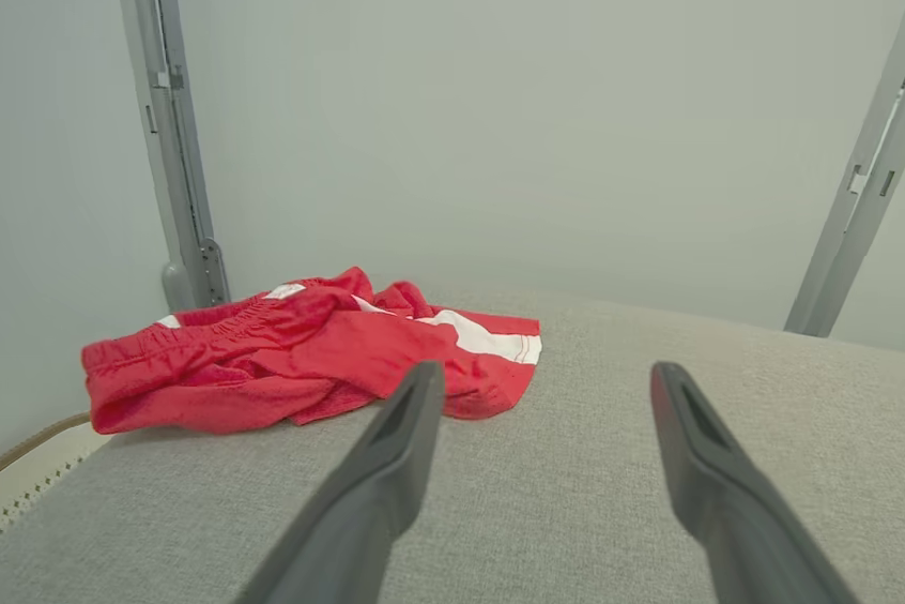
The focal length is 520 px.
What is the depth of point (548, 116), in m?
0.720
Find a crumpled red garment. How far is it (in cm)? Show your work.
Position in the image: (296, 352)
Endpoints: (81, 362), (541, 337)
Size in the image = sqrt((541 - 81)**2 + (362 - 337)**2) = 461 px
Real size ~ 30.5 cm
Distance from the camera = focal length * real size / size in the image = 520 * 30.5 / 461 = 34.4 cm
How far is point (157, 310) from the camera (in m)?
0.747
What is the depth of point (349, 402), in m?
0.332
